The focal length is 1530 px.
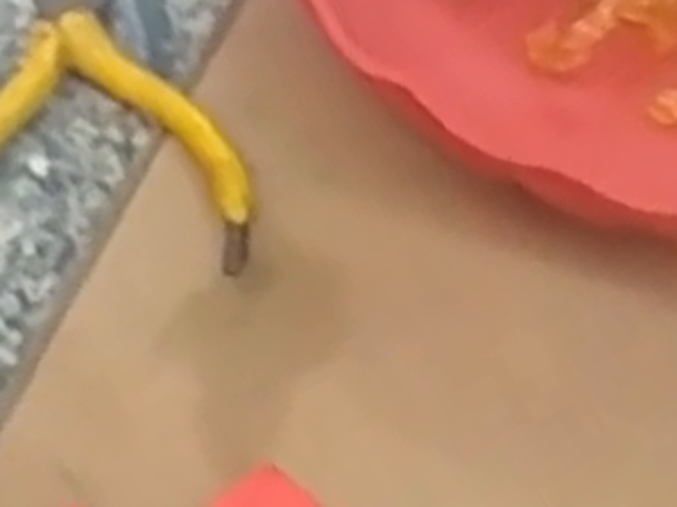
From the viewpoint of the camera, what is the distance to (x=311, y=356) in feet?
1.065

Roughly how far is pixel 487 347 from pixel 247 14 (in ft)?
0.349

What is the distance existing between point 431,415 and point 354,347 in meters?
0.022

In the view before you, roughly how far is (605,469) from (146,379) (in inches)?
3.83

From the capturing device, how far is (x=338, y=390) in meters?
0.320

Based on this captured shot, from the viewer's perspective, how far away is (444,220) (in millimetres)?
343

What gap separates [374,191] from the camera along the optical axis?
13.70 inches

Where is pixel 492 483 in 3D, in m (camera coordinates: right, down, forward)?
(0.031, 0.047, 0.312)

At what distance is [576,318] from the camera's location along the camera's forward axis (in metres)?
0.330

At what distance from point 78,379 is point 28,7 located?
108 millimetres

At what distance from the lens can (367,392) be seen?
12.58 inches

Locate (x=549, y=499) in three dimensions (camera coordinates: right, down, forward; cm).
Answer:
(4.3, 5.0, 31.1)

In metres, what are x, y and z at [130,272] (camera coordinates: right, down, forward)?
(-0.045, 0.004, 0.335)

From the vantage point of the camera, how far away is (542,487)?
0.312m

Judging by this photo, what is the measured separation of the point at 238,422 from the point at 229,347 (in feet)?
0.058

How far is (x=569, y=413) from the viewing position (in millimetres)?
320

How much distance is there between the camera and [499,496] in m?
0.310
